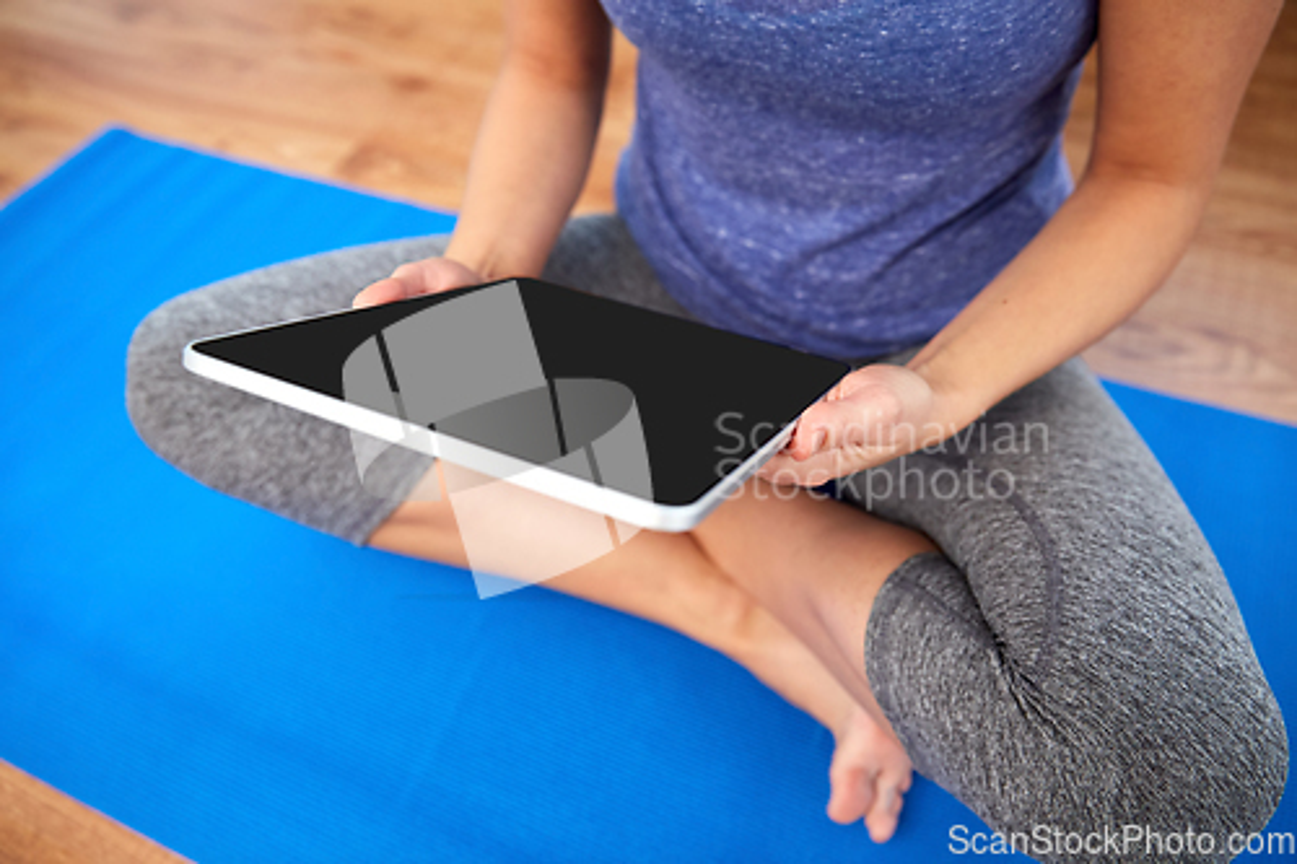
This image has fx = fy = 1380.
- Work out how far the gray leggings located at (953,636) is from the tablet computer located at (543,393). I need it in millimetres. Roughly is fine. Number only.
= 206
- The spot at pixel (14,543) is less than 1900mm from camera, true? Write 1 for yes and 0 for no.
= 1
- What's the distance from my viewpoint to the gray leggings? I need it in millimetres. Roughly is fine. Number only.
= 587
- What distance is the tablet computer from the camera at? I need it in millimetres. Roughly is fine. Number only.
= 532
